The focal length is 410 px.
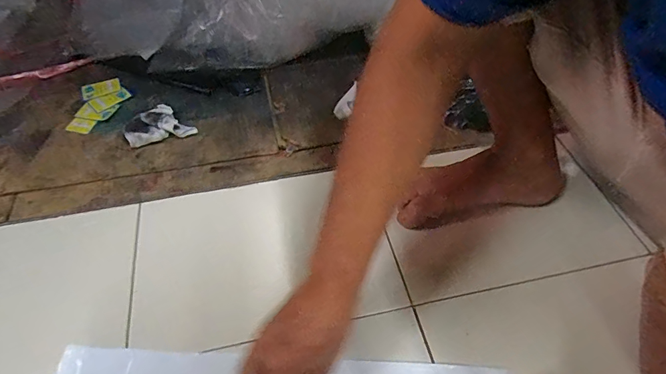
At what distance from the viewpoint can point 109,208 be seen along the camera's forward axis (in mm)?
537

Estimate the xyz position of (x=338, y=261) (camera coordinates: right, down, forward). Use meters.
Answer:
(0.005, 0.066, 0.361)

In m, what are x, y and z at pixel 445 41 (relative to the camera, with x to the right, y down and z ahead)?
(0.086, -0.112, 0.314)

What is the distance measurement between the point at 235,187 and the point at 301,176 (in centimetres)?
9.1

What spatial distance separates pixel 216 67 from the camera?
0.69m

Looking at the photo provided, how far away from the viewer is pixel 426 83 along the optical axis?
1.076 ft

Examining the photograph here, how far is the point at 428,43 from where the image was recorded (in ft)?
1.03

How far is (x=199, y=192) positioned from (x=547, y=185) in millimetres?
453

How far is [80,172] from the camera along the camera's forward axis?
22.08 inches

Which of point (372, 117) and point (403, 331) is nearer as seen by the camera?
point (372, 117)

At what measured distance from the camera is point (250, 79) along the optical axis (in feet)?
2.23

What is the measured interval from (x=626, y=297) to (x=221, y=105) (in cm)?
59.7

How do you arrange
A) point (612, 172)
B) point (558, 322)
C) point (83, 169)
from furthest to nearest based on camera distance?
point (83, 169)
point (558, 322)
point (612, 172)

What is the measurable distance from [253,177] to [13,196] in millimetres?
317

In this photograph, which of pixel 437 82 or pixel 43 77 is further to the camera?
pixel 43 77

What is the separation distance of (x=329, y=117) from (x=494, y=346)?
378mm

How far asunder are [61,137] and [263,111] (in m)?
0.30

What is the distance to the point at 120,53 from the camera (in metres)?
0.69

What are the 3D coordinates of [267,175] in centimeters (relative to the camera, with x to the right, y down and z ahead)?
(-9.0, -1.5, 56.6)

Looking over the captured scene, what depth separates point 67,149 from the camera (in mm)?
593

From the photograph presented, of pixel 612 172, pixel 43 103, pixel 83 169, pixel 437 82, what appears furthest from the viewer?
pixel 43 103

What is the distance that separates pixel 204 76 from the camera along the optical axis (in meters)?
0.68

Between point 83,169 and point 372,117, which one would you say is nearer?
point 372,117
